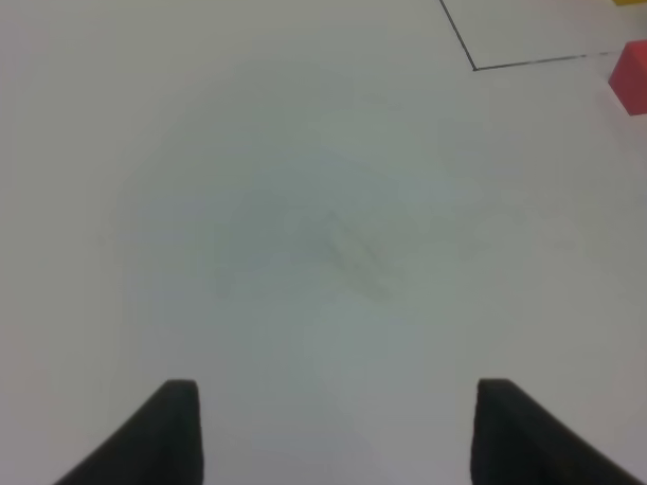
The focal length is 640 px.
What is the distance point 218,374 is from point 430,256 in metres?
0.153

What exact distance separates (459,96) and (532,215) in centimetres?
12.4

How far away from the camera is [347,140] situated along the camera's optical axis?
47.5 cm

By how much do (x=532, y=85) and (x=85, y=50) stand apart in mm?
360

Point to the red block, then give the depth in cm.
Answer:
(637, 75), 49.1 cm

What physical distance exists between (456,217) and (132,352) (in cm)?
22.4

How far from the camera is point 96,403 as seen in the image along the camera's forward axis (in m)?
0.346

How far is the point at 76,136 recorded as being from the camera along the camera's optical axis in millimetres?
464

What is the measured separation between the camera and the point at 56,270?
15.61 inches

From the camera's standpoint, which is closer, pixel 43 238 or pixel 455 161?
pixel 43 238

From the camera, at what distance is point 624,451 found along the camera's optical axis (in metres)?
0.340

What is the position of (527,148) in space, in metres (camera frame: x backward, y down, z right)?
(-0.478, -0.069, 0.151)

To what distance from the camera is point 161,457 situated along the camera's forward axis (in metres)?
0.096

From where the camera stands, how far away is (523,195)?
17.72 inches

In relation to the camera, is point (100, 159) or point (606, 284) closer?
point (606, 284)

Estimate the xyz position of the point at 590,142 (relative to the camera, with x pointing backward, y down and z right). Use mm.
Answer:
(-485, -75, 200)

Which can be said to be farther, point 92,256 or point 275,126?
point 275,126

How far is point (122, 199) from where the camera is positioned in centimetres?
43.2
